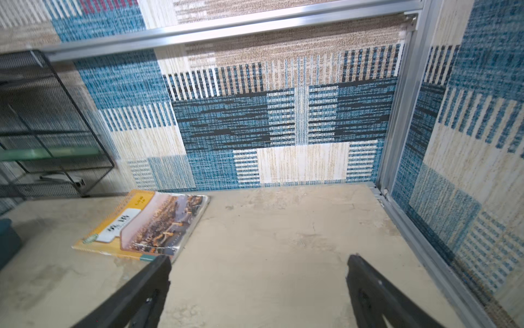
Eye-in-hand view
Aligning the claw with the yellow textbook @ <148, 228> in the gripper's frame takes 268 millimetres to the left and 241 millimetres down.
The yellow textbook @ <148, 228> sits 447 millimetres from the gripper's fingertips.
